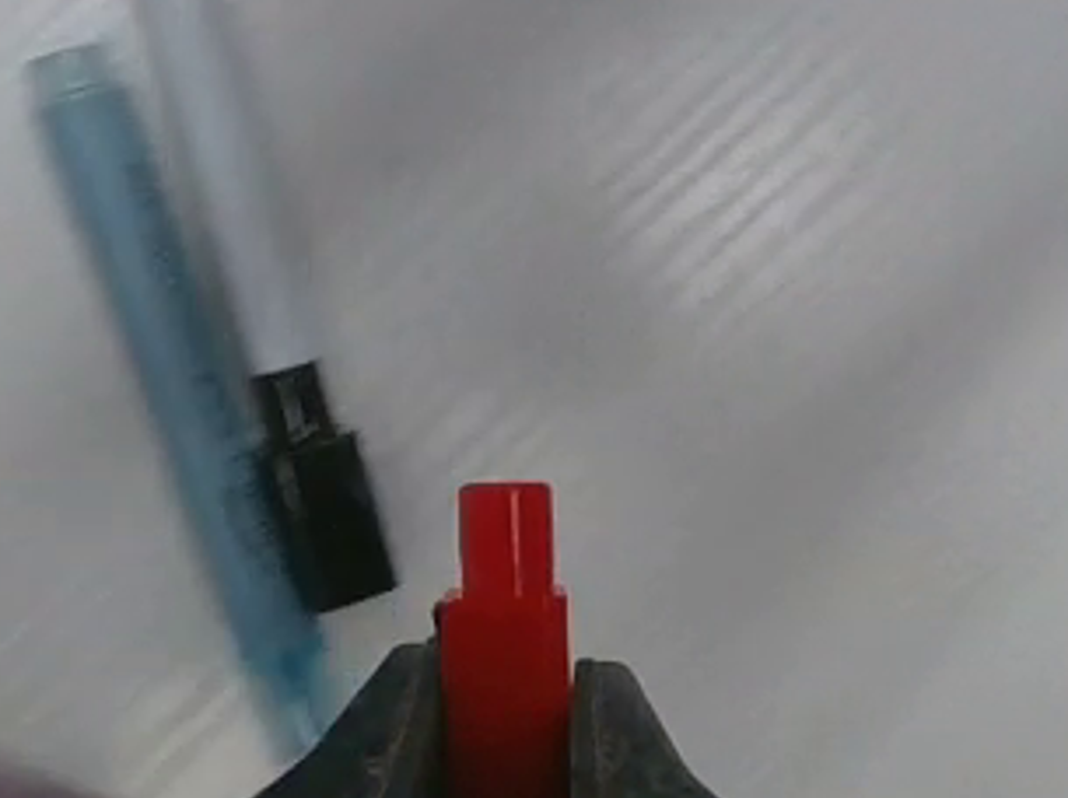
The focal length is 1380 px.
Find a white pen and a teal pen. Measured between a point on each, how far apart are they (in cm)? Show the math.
White pen: at (222, 155), depth ≈ 17.3 cm
Teal pen: at (89, 124), depth ≈ 16.5 cm
Offset across the image ≈ 1.4 cm
Depth offset = 17.3 − 16.5 = 0.8 cm
Distance = √(offset across the image² + depth offset²) = √(1.4² + 0.8²) = 1.6 cm
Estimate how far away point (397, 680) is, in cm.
13.0
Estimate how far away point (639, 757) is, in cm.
10.8
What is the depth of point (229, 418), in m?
0.18
